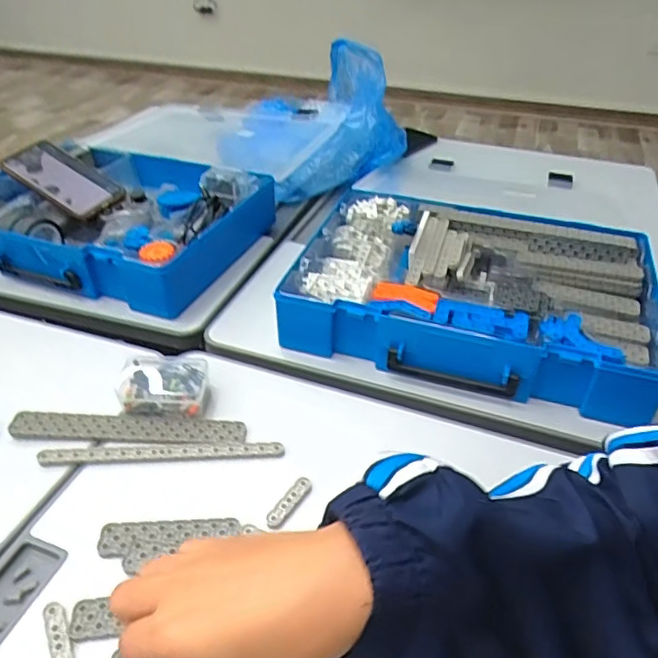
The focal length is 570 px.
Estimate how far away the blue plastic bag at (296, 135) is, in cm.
94.0
